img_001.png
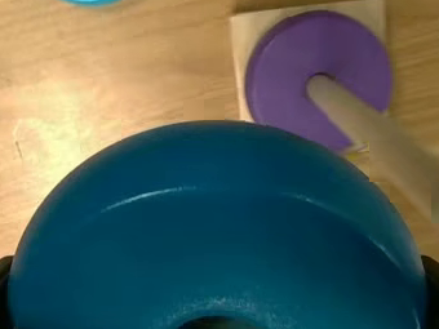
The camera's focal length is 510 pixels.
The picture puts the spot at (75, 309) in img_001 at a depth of 7.5cm.
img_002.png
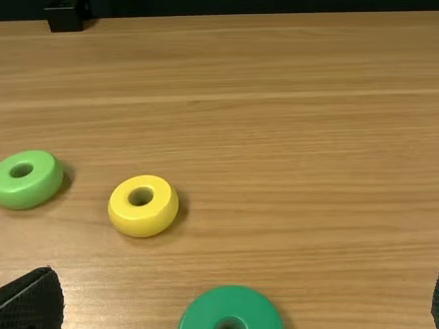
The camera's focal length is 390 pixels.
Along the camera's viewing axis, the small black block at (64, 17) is 54.7cm out.
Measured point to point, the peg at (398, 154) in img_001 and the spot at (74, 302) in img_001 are 11.8cm apart.
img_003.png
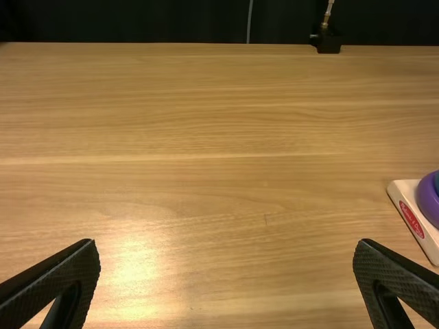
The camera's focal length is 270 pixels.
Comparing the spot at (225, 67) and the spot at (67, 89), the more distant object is the spot at (225, 67).
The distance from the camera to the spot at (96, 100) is 38.6cm.
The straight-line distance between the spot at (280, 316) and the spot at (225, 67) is 40.5cm.
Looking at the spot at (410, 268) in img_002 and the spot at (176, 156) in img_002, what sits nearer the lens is the spot at (410, 268) in img_002.
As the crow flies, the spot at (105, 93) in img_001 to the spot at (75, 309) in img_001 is 23.4cm.
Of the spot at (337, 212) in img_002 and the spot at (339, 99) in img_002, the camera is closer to the spot at (337, 212) in img_002.
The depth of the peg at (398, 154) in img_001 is 16.1cm.
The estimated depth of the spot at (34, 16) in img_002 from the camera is 67.8cm.
